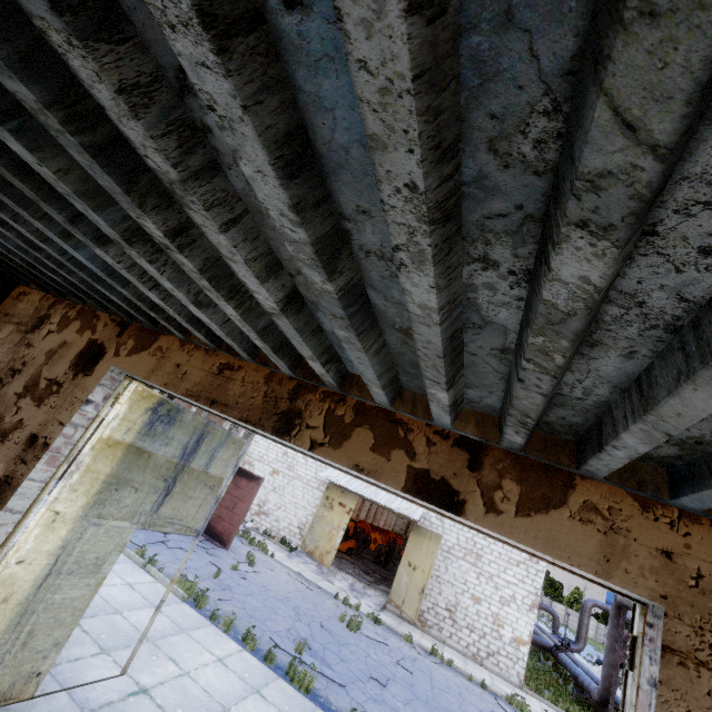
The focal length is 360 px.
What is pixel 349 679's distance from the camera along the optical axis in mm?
9016

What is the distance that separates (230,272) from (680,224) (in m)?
2.27

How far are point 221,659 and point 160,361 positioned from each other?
6.89 m

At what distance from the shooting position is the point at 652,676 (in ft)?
6.74

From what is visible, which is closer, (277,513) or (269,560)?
(269,560)

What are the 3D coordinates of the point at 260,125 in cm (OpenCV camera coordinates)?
(-29, -71, 109)

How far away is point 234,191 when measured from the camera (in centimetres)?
165

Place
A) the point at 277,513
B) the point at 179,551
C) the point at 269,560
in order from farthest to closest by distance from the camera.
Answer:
the point at 277,513, the point at 269,560, the point at 179,551

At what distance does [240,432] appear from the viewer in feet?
175

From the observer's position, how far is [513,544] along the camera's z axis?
2.71 m

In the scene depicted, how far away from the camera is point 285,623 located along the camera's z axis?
10477mm

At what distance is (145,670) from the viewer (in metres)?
5.98

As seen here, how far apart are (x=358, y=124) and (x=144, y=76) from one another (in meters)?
0.78

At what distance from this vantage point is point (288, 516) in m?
21.6

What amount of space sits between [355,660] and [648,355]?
41.0 feet

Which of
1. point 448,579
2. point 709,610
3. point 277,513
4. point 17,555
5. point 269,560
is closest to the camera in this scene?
point 709,610

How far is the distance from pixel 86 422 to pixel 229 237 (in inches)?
155

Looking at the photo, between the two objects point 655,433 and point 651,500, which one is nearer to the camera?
point 655,433

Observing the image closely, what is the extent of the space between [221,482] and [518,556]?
17.3 m

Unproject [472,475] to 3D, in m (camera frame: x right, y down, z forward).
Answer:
(0.90, 0.92, 2.75)

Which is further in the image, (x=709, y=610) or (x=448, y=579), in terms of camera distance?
(x=448, y=579)

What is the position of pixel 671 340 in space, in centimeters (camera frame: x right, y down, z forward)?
(119, -6, 134)

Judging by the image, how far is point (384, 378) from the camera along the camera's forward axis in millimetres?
2676
